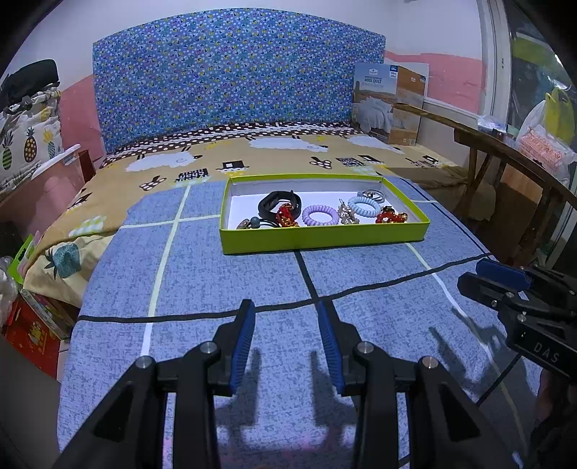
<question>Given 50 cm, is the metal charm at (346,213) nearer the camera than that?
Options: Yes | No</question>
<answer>Yes</answer>
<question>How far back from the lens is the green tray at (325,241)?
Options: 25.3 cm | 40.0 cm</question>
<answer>25.3 cm</answer>
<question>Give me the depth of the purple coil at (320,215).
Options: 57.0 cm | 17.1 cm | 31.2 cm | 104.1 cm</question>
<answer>31.2 cm</answer>
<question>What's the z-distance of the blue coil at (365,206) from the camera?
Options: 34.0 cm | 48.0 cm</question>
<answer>34.0 cm</answer>
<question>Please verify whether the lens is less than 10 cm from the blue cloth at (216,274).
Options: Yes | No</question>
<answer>No</answer>
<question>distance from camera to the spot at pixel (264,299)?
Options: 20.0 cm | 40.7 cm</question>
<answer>20.0 cm</answer>
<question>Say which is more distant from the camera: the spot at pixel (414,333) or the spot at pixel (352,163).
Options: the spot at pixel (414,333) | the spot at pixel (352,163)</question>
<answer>the spot at pixel (352,163)</answer>
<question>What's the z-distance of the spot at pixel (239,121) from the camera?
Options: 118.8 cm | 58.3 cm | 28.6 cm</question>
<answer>118.8 cm</answer>
